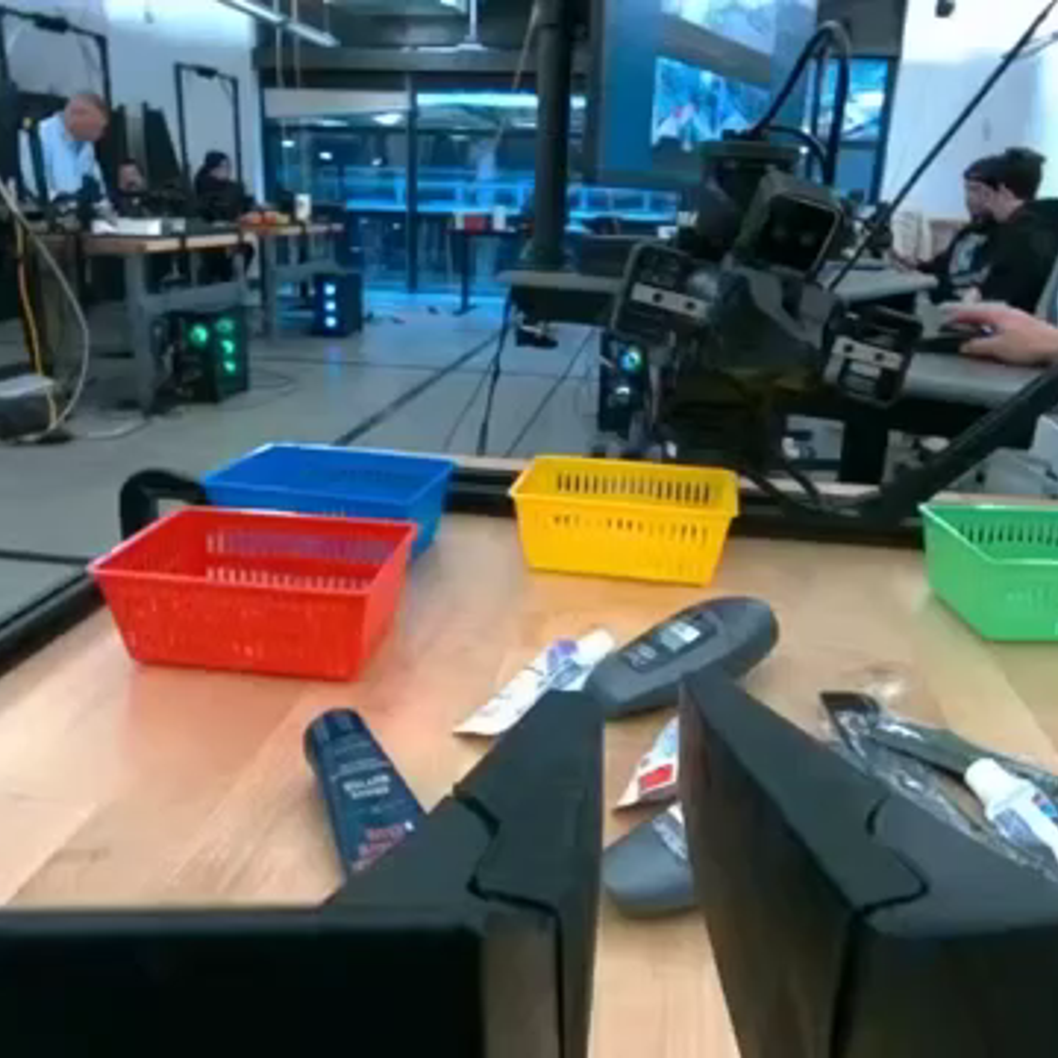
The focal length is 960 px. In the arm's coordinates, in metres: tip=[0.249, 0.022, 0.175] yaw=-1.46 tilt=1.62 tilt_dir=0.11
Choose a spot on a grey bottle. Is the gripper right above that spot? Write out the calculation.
Grey bottle: at (674, 648)
Where the gripper would land: below the picture
Gap right in the picture ≈ 0.062 m
Gap up in the picture ≈ 0.355 m
Picture right, in the arm's axes = (cos(yaw), sin(yaw)) = (cos(-1.46), sin(-1.46)) = (0.111, -0.994)
Picture up, in the arm's axes = (-sin(yaw), cos(yaw)) = (0.994, 0.111)
Move = gap right × picture right + gap up × picture up = 0.062 × (0.111, -0.994) + 0.355 × (0.994, 0.111) = (0.360, -0.022) m
Target = tip + move = (0.249, 0.022) + (0.360, -0.022) = (0.609, 0.000) m
Distance to move = √(0.360² + (-0.022)²) = 0.361 m
Lined up (within 0.02 m)? 0.361 ≥ 0.02, so no
